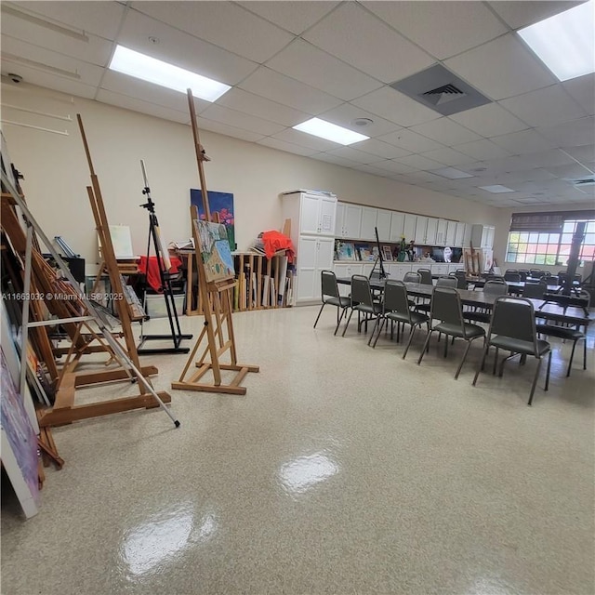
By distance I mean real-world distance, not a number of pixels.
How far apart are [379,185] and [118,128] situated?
19.1 ft

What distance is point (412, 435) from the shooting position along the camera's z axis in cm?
220

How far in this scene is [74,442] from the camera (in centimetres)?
200

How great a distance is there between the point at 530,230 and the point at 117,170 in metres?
12.3

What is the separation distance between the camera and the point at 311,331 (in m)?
4.71

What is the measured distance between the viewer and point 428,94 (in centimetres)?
366

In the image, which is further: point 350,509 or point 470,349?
point 470,349

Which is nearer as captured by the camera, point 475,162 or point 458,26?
point 458,26

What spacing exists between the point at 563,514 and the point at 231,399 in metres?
2.16

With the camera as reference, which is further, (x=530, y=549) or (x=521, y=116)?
(x=521, y=116)

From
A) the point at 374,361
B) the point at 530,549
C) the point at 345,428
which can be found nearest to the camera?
the point at 530,549

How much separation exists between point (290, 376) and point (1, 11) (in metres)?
3.67

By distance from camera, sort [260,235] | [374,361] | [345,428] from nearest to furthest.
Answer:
[345,428], [374,361], [260,235]

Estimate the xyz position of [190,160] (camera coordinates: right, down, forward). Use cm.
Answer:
(-176, -225, 518)

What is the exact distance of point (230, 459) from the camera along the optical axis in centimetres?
188

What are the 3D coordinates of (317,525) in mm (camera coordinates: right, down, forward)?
(92, 1056, 1465)

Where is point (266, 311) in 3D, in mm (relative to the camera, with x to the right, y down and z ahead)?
(-579, 268, 5887)

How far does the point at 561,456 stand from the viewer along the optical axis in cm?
205

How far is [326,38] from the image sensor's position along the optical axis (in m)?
2.76

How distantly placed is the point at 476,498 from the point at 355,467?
63 cm

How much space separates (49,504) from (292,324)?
3.71m

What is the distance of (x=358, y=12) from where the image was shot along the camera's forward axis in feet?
7.99

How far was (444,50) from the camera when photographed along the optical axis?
2.82 m
